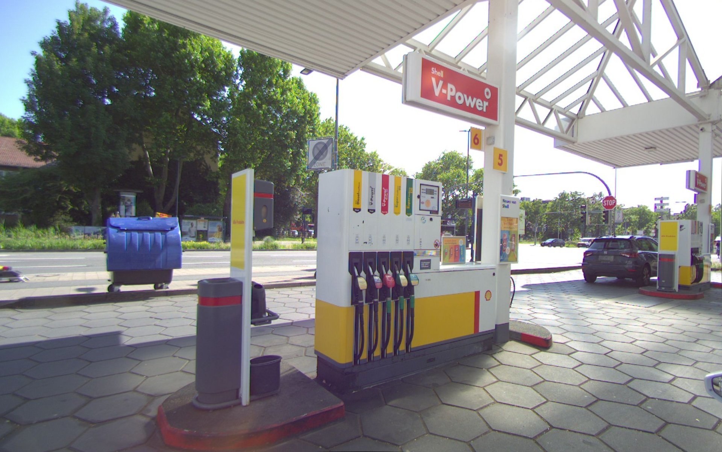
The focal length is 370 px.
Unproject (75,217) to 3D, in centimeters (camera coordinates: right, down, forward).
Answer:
(-2827, -101, 3630)

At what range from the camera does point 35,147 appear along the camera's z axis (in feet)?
97.7

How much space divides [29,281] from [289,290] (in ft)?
20.7

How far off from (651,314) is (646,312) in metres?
0.14

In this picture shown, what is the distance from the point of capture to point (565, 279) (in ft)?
39.0

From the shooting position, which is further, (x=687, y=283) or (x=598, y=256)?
(x=598, y=256)

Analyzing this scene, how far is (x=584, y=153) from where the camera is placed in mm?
16644

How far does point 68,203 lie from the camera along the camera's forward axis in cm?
3476

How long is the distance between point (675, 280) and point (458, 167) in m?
65.3

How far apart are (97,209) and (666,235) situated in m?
40.7

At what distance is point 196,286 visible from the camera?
776cm

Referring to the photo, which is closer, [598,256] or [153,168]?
[598,256]

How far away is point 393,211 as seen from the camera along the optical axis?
11.9 ft

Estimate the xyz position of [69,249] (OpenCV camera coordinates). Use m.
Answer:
(-14.59, 1.00, 18.32)

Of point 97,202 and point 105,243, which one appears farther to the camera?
point 97,202

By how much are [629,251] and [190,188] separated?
4366 centimetres

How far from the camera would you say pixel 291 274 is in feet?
36.7

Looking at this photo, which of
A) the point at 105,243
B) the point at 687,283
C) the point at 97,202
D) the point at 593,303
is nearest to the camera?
the point at 105,243

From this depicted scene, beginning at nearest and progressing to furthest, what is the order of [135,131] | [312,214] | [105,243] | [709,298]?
1. [312,214]
2. [105,243]
3. [709,298]
4. [135,131]

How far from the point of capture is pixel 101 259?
6.79m

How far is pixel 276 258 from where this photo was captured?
19169 mm

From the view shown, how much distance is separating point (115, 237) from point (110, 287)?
94 centimetres

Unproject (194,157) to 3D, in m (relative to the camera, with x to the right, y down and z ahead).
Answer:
(-20.36, -8.25, 44.50)
